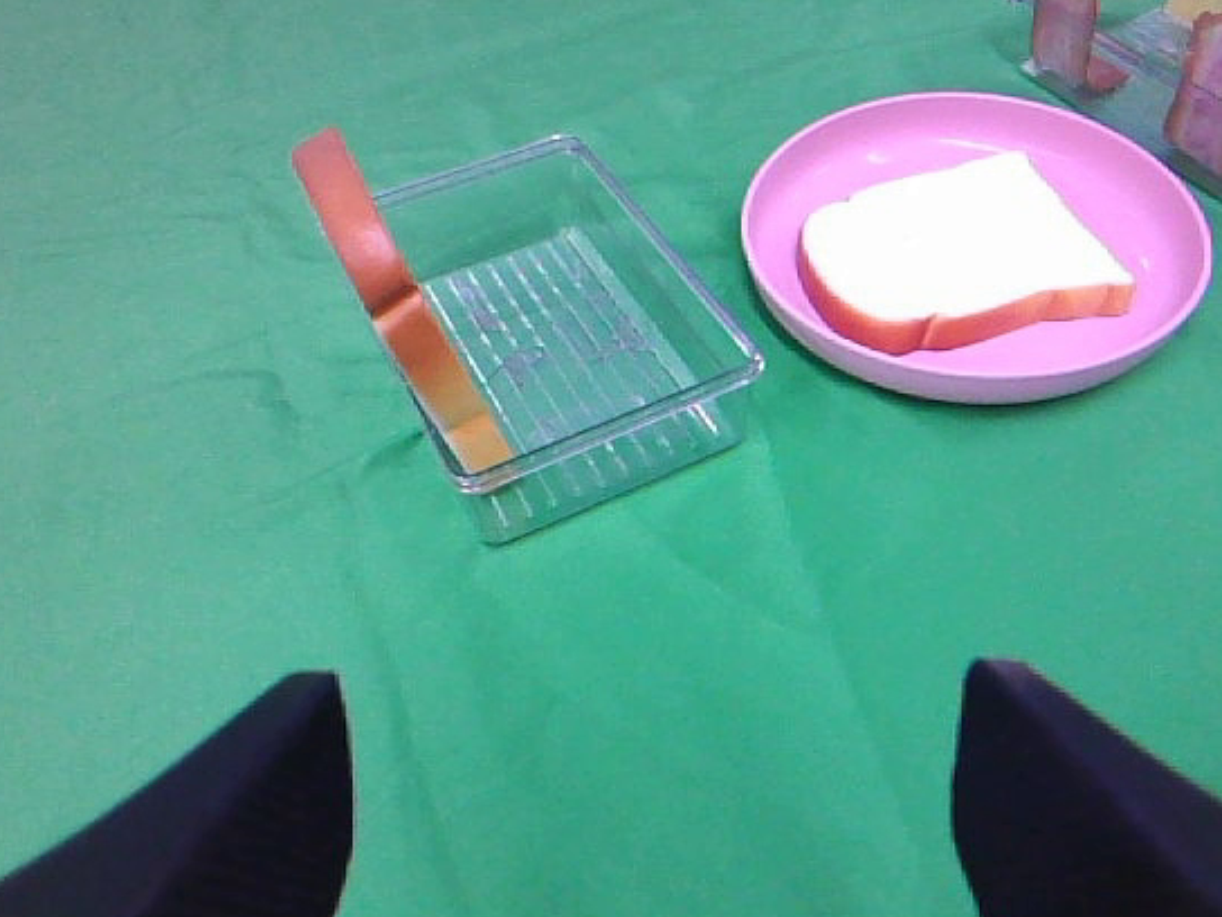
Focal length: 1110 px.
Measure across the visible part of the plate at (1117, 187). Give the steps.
Physical size ≈ 20.6 cm
Opposite edges: (744, 248), (1209, 248)
Size in pixels = 1209 − 744 = 465 px
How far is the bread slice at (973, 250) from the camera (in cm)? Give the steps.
Physical size ≈ 13.2 cm
Opposite edges: (804, 285), (1086, 228)
Size in pixels = √((1086 − 804)² + (285 − 228)²) = 288 px
Distance from the camera = focal length × physical size ÷ size in pixels = 1110 × 13.2 ÷ 288 = 50.9 cm
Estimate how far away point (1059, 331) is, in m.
0.500
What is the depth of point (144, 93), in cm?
69.2
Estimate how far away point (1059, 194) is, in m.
0.555
